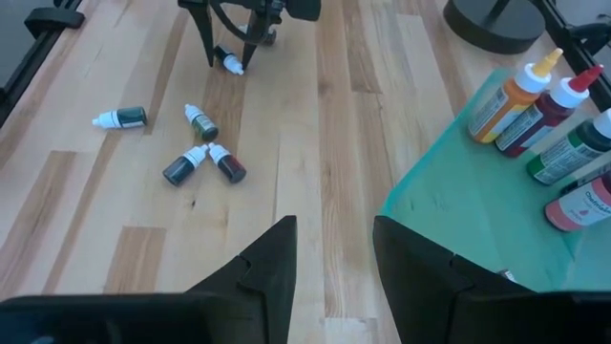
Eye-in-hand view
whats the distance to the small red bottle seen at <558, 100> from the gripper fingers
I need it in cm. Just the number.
31.3
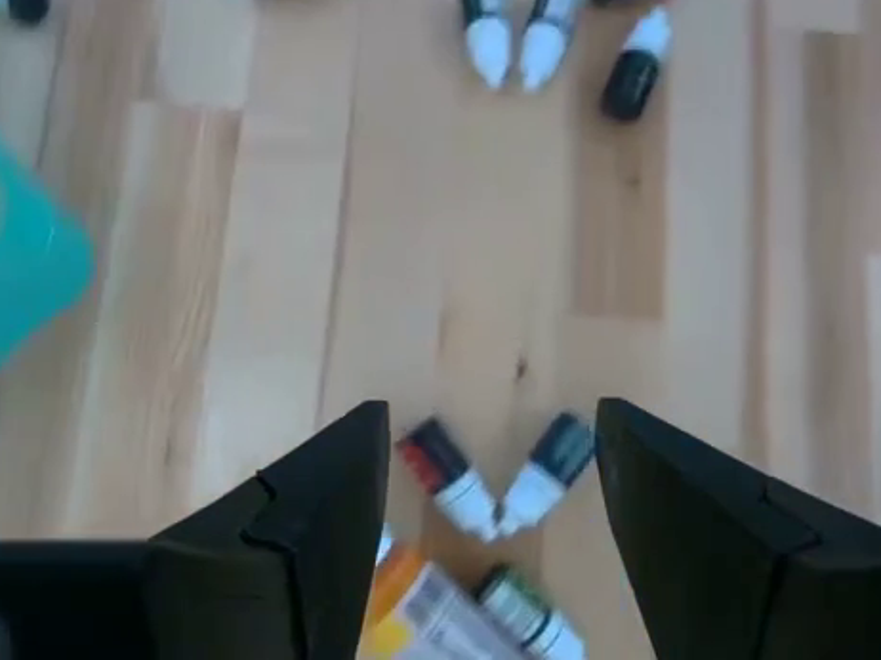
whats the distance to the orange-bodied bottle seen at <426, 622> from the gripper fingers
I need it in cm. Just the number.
11.6
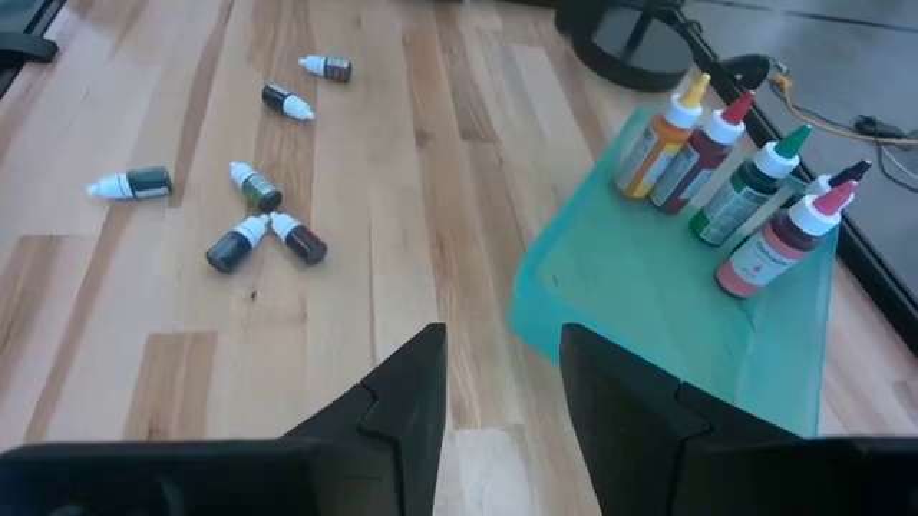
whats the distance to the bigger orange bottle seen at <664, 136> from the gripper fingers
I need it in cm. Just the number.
33.3
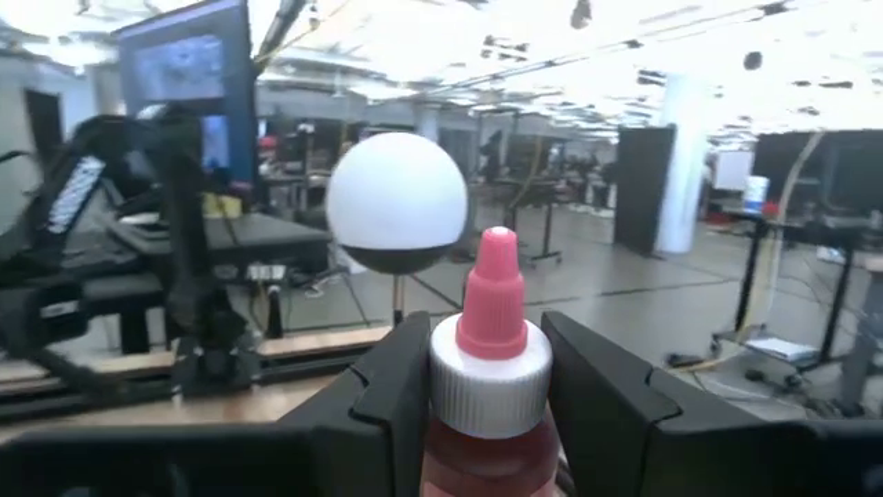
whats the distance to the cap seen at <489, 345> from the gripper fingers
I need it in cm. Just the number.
2.1
